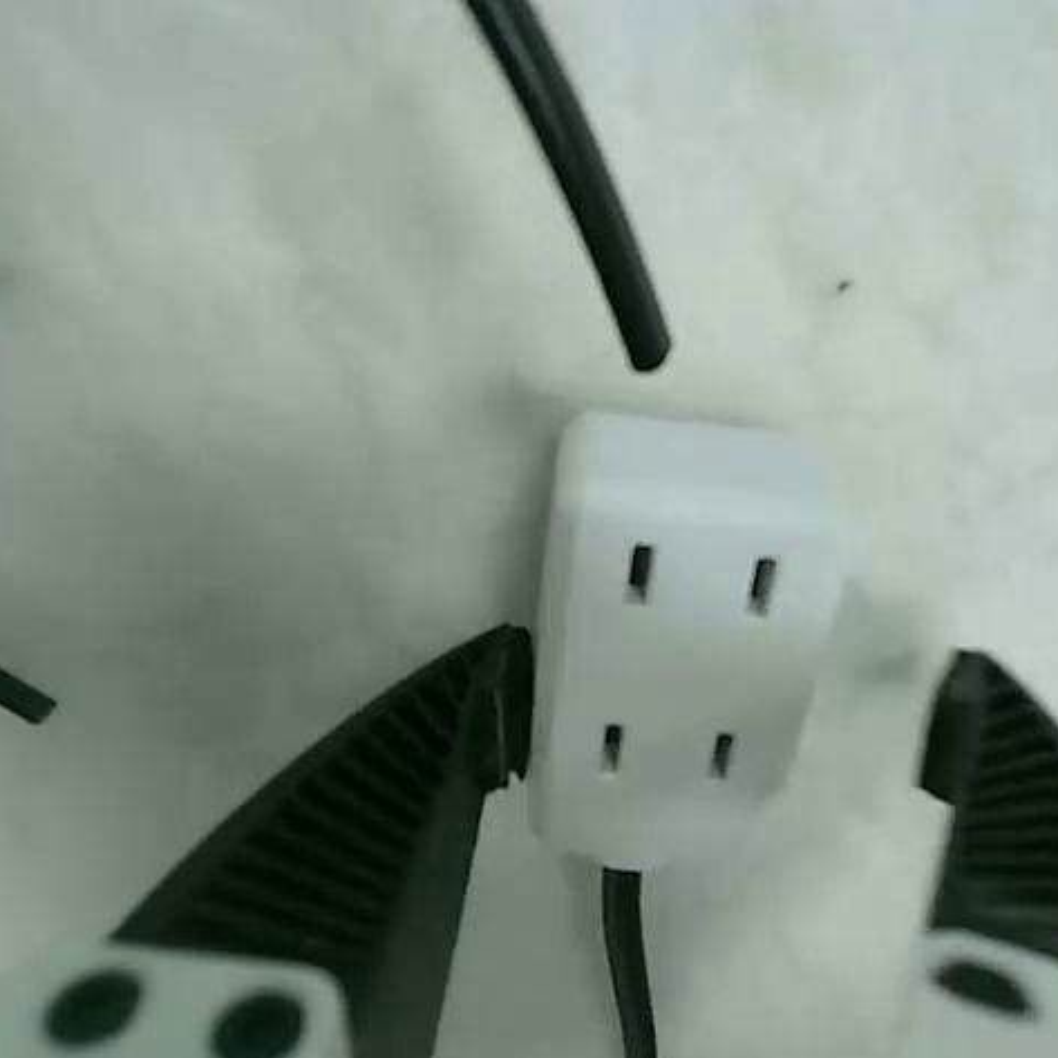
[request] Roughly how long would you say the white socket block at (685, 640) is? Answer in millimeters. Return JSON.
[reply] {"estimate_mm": 62}
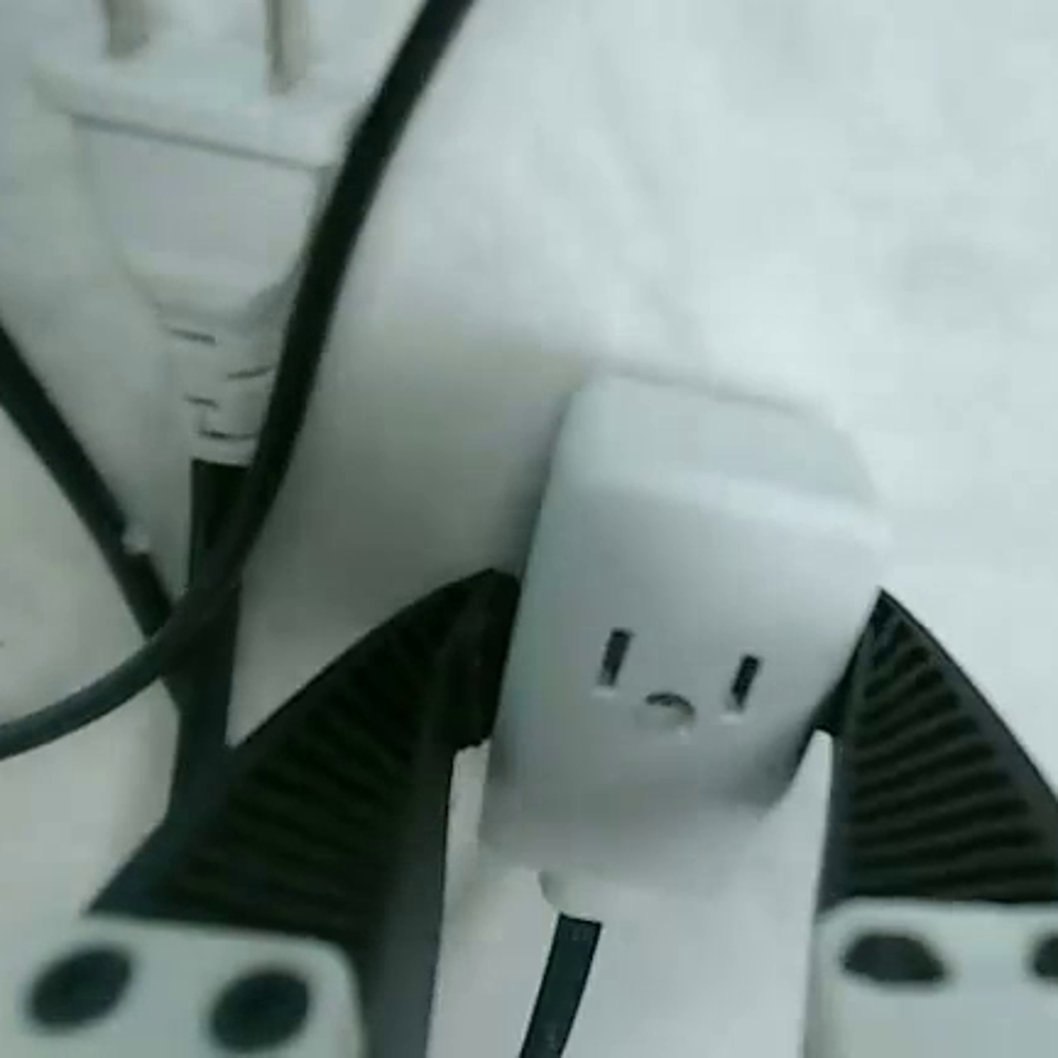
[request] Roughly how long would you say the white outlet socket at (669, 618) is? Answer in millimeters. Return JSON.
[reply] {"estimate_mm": 57}
